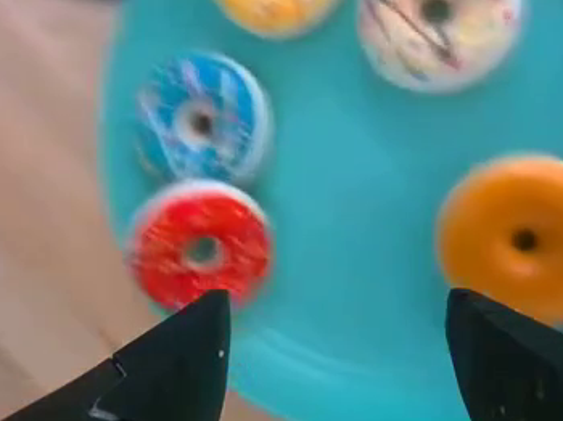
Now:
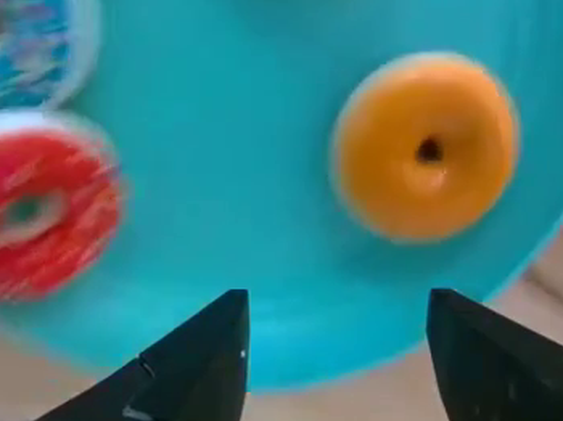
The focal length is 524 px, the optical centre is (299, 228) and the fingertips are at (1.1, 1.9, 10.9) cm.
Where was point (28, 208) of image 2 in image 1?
[206, 248]
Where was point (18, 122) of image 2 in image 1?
[207, 185]
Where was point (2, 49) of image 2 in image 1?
[212, 143]
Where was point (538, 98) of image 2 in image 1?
out of view
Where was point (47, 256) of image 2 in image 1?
[214, 284]
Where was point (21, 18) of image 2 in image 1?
[226, 123]
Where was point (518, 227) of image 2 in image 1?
out of view
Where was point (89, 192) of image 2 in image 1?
[244, 243]
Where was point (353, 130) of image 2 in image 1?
[445, 217]
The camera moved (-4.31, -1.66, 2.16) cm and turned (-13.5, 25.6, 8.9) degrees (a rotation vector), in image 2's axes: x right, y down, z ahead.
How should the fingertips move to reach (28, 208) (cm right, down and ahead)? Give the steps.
Match in image 1: (206, 248)
Lens distortion: small
Without the rotation = (206, 248) rotated by (13.5, -25.6, -8.9) degrees = (-87, 151)
Disparity in x = -87 − 28 = -115 px
Pixels from centre = -87 − 299 = -386 px
Depth = (focal length × move right − pixels from centre × move ahead) / disparity = (524 × (-4.31) − (-386) × 2.16) / (-115) = (-2258.44 − (-833.76)) / (-115) = -1424.68 / (-115) = 12.4 cm
Right of the camera = (x − centre x) × depth / focal length = (28 − 299) × 12.4 / 524 = -6.4 cm
Down from the camera = (y − centre y) × depth / focal length = (208 − 228) × 12.4 / 524 = -0.5 cm
From the fingertips = (right, down, depth) − fingertips = (-6.4, -0.5, 12.4) − (1.1, 1.9, 10.9) = (-7.5, -2.4, 1.5) cm
Between the fingers? no
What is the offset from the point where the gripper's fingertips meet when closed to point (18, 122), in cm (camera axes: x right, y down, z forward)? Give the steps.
Match in image 1: (207, 185)
Lens distortion: small
Without the rotation = (207, 185) rotated by (13.5, -25.6, -8.9) degrees = (-109, 71)
Disparity in x = -109 − 18 = -127 px
Pixels from centre = -109 − 299 = -408 px
Depth = (focal length × move right − pixels from centre × move ahead) / disparity = (524 × (-4.31) − (-408) × 2.16) / (-127) = (-2258.44 − (-881.28)) / (-127) = -1377.16 / (-127) = 10.8 cm
Right of the camera = (x − centre x) × depth / focal length = (18 − 299) × 10.8 / 524 = -5.8 cm
Down from the camera = (y − centre y) × depth / focal length = (122 − 228) × 10.8 / 524 = -2.2 cm
From the fingertips = (right, down, depth) − fingertips = (-5.8, -2.2, 10.8) − (1.1, 1.9, 10.9) = (-6.9, -4.1, -0.1) cm
Between the fingers? no
